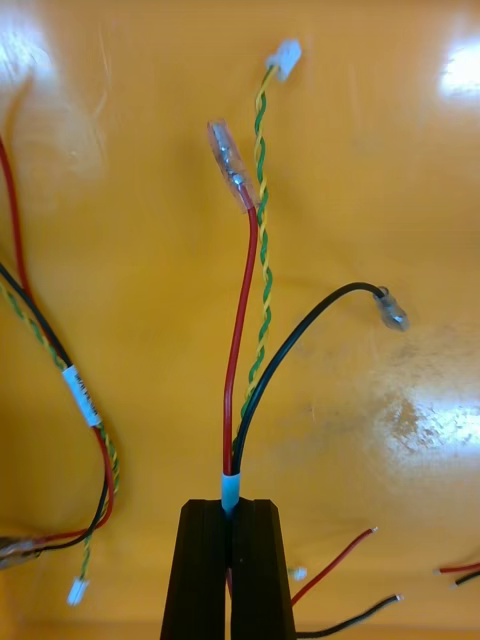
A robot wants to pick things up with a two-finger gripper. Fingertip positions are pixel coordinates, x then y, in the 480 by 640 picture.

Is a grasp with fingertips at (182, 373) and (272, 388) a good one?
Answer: No

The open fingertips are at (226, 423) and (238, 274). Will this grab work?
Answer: Yes

